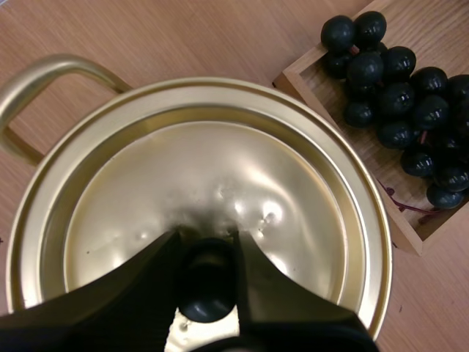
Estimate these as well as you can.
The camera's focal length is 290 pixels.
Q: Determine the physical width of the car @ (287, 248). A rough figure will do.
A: The camera can't see the car from here.
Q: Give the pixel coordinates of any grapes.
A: (399, 110)
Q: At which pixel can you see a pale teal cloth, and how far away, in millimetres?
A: I can't find the pale teal cloth in this picture.
